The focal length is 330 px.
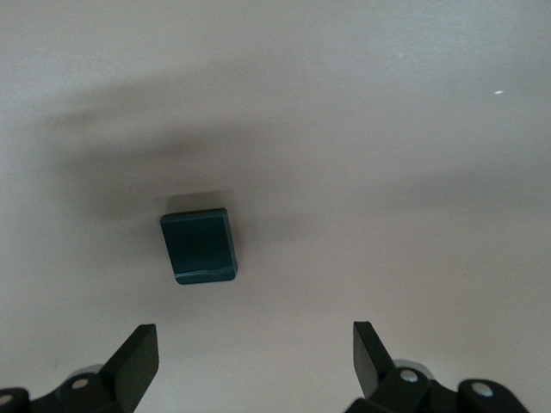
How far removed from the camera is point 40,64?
319 mm

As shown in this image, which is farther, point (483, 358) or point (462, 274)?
point (483, 358)

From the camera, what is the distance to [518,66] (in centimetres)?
29.9

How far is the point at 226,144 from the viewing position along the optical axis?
33.9 centimetres

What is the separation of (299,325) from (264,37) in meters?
0.32

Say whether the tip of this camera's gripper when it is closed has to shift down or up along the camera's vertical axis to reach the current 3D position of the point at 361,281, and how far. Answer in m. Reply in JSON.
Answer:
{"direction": "down", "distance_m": 0.026}

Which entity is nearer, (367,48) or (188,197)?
(367,48)

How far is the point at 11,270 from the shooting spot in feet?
1.31

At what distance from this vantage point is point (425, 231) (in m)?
0.36

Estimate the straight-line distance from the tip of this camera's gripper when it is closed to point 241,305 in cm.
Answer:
24.9

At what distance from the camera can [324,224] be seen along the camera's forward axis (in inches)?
14.26

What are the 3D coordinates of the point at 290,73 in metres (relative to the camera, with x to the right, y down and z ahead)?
(0.012, -0.126, 0.312)

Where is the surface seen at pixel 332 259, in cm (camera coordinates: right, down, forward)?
(6.2, 5.8, 37.6)

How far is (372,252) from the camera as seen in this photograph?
0.37 metres

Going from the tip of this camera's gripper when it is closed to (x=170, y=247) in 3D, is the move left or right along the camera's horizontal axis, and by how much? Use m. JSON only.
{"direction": "left", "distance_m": 0.104}

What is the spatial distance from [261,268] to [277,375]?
16.2cm

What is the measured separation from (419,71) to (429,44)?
24mm

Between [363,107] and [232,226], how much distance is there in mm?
184

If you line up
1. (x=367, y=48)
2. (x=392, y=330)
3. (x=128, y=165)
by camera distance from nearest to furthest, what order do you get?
(x=367, y=48) < (x=128, y=165) < (x=392, y=330)

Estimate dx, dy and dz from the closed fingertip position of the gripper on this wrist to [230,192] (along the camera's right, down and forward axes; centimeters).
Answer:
(-4.0, -7.6, 19.2)

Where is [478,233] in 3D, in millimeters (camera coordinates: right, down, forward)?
(216, 28, 355)

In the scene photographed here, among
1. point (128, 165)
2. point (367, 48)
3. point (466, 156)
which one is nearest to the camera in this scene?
point (367, 48)

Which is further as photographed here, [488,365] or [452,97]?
[488,365]

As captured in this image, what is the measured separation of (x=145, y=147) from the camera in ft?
1.12

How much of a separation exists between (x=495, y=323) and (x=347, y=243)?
0.21 meters

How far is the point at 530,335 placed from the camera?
395 millimetres

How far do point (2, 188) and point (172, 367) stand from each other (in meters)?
0.30
